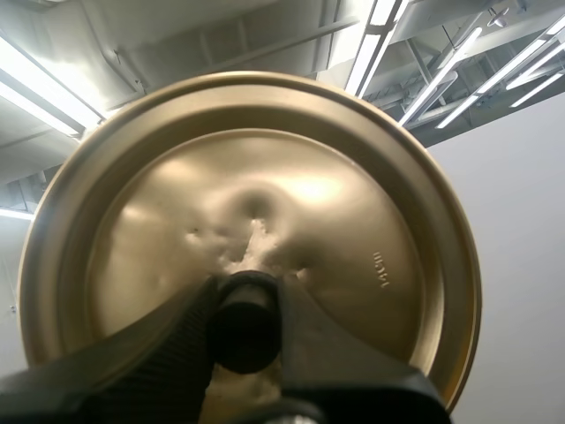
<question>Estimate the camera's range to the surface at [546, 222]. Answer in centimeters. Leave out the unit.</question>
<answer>55.7</answer>
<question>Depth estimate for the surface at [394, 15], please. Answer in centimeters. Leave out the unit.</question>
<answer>202.3</answer>
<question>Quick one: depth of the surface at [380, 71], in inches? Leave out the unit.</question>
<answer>167.9</answer>
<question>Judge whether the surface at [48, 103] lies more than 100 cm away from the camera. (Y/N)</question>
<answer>Y</answer>
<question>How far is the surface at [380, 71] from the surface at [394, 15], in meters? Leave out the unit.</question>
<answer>2.373</answer>
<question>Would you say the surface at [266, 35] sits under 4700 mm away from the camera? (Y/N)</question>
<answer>Y</answer>
